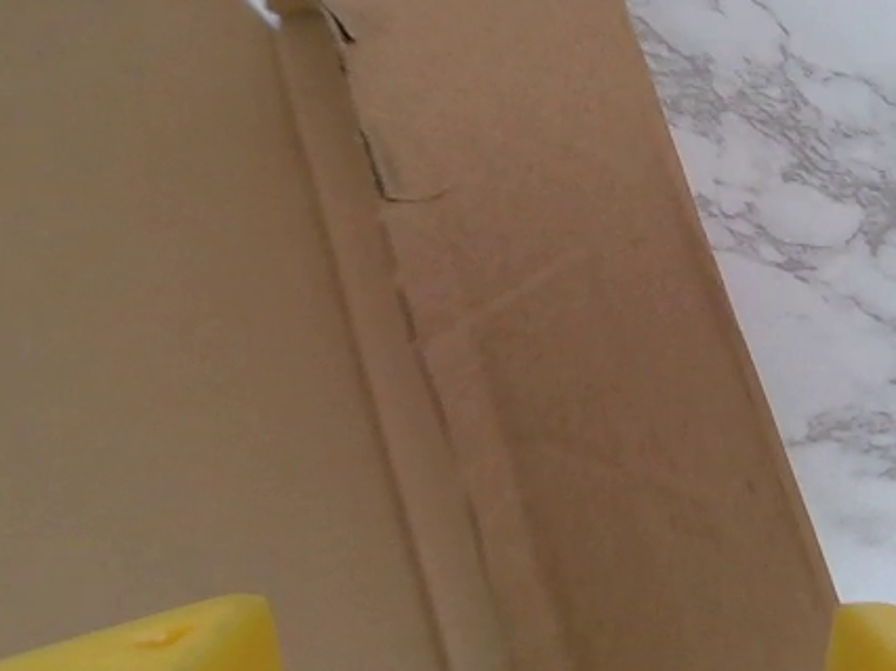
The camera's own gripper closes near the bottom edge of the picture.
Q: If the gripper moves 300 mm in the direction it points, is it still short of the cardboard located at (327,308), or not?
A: no
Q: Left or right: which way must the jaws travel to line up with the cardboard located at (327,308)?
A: Easy: left.
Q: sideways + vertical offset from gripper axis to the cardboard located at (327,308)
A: Shift 77 mm left and 41 mm down.
